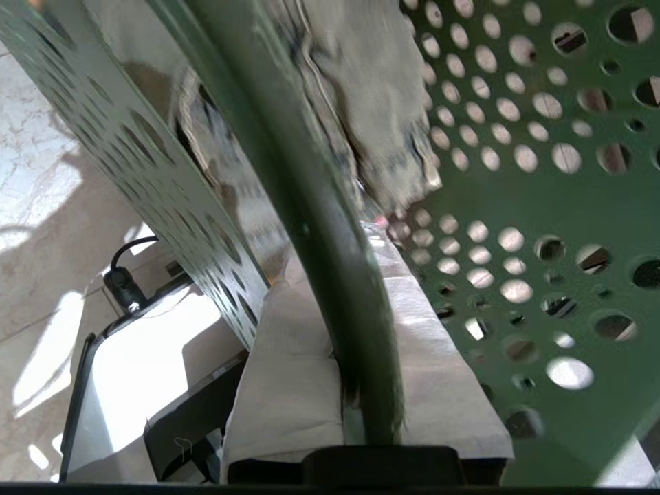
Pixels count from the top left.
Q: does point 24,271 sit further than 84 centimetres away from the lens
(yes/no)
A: no
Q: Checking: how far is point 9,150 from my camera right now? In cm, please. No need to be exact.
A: 58 centimetres
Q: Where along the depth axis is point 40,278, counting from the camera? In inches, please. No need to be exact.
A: 24 inches
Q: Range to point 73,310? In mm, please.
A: 620 millimetres
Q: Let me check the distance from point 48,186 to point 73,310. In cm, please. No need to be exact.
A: 18 centimetres
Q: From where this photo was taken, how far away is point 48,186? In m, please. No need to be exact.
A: 0.60 metres
